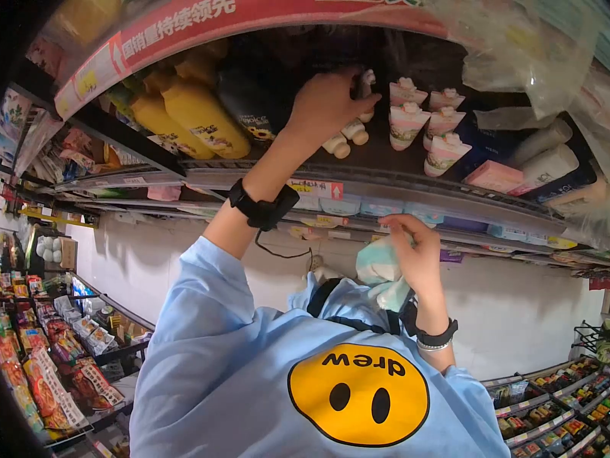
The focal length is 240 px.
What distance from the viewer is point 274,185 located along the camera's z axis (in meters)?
0.27

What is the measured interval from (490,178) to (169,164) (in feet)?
1.83

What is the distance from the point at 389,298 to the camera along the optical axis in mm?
313

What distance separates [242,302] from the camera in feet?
0.94

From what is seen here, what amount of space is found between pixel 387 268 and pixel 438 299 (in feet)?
0.28

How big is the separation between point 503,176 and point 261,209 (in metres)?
0.32

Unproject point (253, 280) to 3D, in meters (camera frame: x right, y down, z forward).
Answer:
(-0.395, 0.387, 1.742)

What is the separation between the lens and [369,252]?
298mm

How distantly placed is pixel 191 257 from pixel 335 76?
0.27 metres

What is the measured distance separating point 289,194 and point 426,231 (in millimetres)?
185

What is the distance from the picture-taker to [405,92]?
247 millimetres

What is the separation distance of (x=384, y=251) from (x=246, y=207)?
18.1 centimetres

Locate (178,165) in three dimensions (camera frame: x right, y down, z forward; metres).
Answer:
(-0.258, -0.127, 0.415)

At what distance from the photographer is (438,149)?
0.846ft

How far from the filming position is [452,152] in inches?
9.81

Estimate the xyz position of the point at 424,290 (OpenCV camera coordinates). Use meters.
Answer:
(0.152, 0.079, 0.266)

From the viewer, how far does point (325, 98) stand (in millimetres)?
226

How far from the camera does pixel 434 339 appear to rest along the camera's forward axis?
0.28 meters
